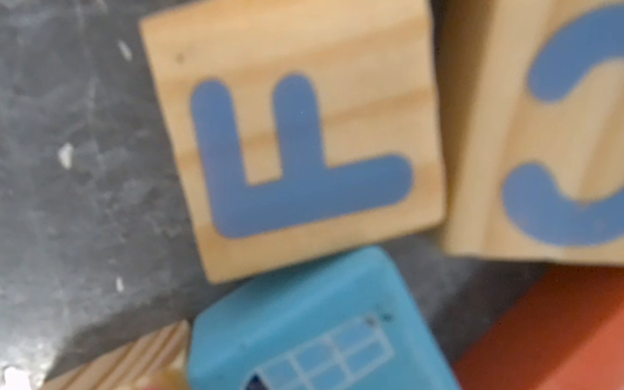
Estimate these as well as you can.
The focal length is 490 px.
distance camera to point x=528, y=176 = 64 mm
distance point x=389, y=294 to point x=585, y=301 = 30 mm
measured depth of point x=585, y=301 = 73 mm
